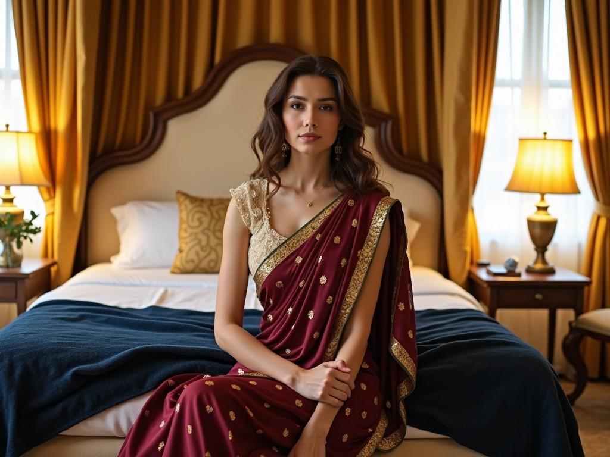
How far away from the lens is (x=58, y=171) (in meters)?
3.84

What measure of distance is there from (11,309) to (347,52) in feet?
7.54

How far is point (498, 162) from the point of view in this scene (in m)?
4.14

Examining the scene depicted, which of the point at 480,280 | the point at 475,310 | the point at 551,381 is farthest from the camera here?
the point at 480,280

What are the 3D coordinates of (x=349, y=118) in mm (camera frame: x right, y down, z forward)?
(134, -327, 2227)

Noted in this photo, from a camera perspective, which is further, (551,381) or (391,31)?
(391,31)

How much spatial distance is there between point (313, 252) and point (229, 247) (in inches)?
10.8

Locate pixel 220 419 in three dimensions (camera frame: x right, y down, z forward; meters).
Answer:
(-0.20, 0.46, 1.80)

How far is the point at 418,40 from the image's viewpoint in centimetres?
402

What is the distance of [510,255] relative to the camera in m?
4.21

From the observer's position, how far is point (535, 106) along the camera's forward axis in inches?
162

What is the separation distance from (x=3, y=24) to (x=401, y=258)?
276 cm

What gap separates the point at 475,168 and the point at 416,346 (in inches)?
80.4

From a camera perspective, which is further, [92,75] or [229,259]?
[92,75]

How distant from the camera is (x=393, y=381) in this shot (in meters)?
2.16

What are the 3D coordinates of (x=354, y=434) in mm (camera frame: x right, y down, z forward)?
(133, 552, 1999)

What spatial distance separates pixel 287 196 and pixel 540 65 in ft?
7.72

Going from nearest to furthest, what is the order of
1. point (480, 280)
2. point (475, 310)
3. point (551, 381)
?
point (551, 381), point (475, 310), point (480, 280)

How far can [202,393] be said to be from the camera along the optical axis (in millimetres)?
1830

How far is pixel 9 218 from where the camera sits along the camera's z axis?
3.54 meters

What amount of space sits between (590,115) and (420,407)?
2.44m

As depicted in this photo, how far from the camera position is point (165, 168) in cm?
401

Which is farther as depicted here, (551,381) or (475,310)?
(475,310)
